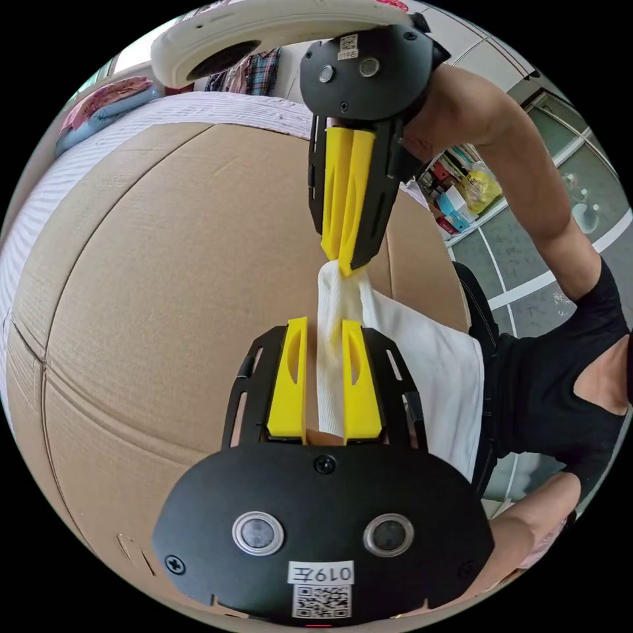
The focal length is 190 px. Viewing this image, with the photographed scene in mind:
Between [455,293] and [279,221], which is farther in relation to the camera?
[455,293]

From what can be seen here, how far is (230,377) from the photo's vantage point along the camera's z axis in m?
0.21

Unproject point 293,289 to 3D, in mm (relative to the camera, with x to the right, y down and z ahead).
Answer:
(-39, -50, 281)

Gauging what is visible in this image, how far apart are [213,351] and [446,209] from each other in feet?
10.40

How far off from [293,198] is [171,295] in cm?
31.1

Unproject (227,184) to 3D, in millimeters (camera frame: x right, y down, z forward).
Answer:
(-195, -290, 300)

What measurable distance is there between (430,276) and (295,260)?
0.38 meters

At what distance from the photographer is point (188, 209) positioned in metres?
0.25

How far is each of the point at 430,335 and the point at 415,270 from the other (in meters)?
0.20

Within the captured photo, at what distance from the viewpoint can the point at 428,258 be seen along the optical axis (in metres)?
0.48

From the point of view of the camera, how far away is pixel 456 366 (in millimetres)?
313

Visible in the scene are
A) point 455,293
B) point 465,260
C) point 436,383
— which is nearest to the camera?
point 436,383

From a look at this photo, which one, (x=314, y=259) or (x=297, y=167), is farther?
(x=297, y=167)

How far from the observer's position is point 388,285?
36.7 centimetres

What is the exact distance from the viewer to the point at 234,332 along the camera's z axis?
229 millimetres

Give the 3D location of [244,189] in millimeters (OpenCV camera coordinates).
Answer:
(-155, -275, 311)

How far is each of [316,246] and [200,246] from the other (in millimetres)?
202

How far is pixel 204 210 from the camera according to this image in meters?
0.26

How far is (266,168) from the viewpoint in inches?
14.03

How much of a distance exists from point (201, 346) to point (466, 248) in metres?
3.36

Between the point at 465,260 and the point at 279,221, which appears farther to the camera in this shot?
the point at 465,260

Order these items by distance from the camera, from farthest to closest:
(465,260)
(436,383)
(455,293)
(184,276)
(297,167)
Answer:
(465,260), (455,293), (297,167), (436,383), (184,276)

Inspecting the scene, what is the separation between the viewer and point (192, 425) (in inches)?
6.80
